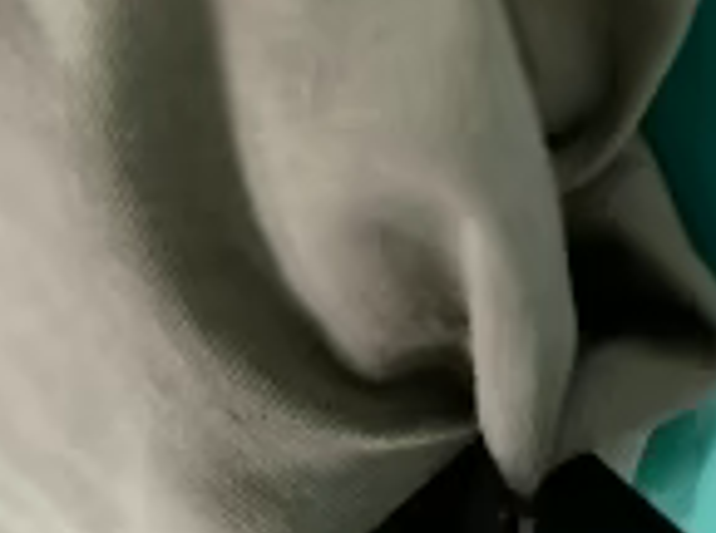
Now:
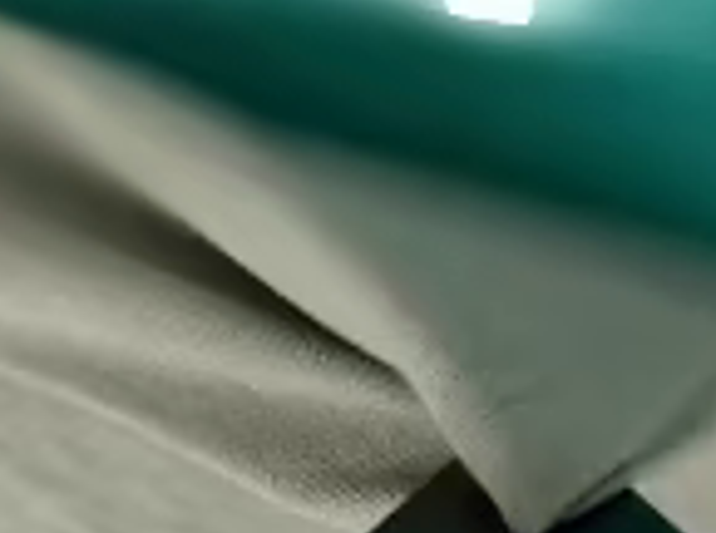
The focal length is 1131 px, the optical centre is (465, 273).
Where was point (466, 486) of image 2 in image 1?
on the gripper
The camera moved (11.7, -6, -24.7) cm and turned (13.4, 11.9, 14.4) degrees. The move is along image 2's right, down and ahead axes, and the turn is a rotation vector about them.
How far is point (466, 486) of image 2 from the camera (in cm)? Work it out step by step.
Match in image 1: it moves with the camera, so can't triangulate
Depth ≈ 14.0 cm
